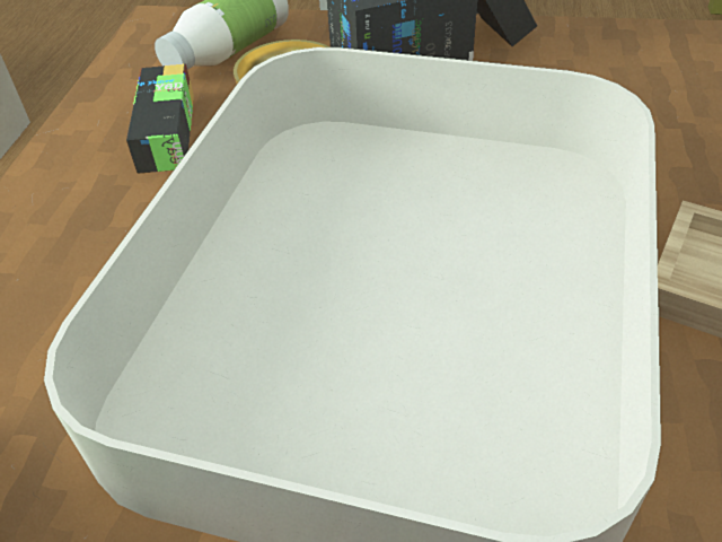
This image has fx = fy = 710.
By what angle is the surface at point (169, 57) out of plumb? 0 deg
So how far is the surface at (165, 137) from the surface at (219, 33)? 13.2 centimeters
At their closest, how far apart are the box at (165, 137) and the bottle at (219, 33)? 1.2 centimeters
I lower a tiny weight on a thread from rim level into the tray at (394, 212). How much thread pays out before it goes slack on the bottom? 5.6 centimeters
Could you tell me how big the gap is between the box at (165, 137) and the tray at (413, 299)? 4.0 centimeters
